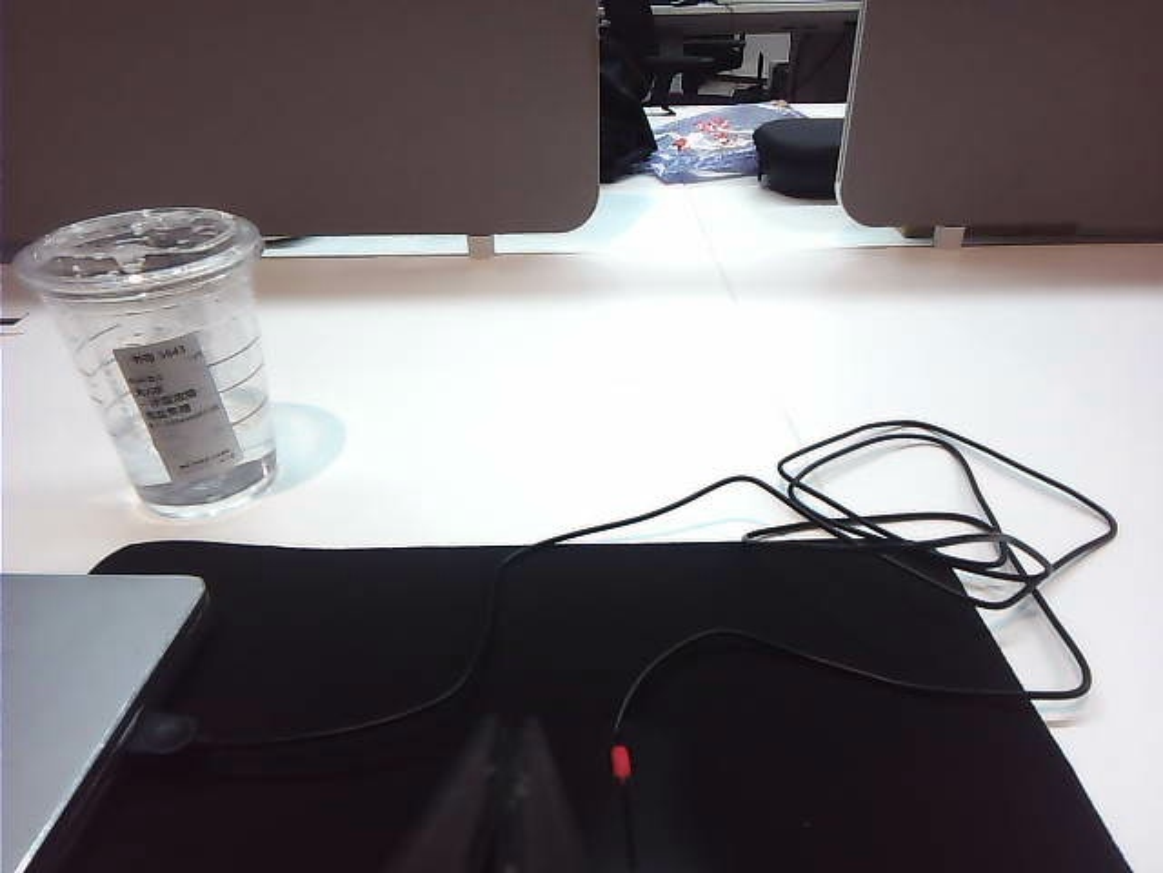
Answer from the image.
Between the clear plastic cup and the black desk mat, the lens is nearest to the black desk mat.
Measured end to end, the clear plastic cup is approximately 5.4 inches.
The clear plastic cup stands 4.9 inches high.
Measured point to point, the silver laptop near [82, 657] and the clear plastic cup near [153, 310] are 5.4 inches apart.
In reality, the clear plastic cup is 3.1 inches wide.
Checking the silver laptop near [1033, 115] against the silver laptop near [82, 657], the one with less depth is the silver laptop near [82, 657].
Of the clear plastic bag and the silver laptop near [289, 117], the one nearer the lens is the silver laptop.
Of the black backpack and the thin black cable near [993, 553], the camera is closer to the thin black cable.
